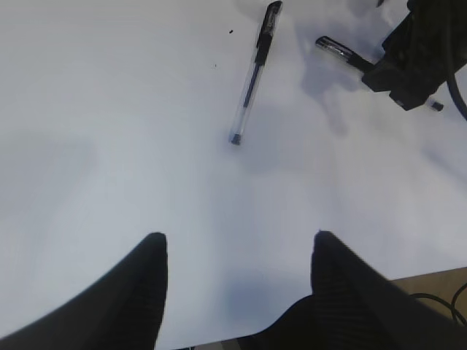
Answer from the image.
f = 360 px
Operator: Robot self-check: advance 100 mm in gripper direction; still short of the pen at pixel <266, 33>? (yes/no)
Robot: yes
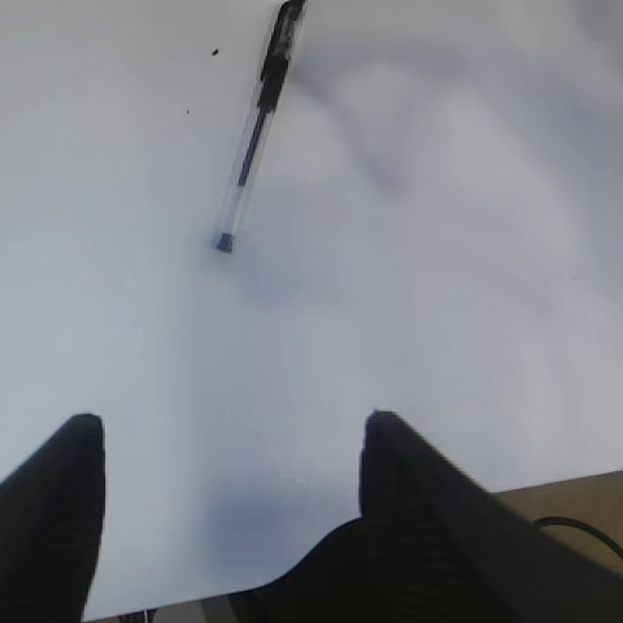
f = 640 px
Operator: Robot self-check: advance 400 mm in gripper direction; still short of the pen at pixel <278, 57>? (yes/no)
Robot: no
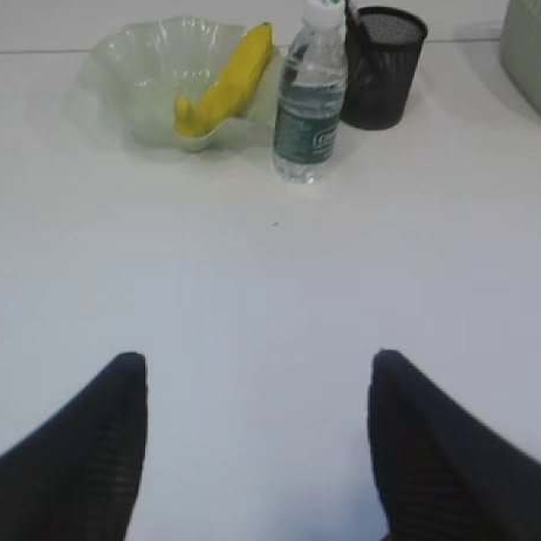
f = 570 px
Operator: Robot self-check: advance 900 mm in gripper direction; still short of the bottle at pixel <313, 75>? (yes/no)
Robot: no
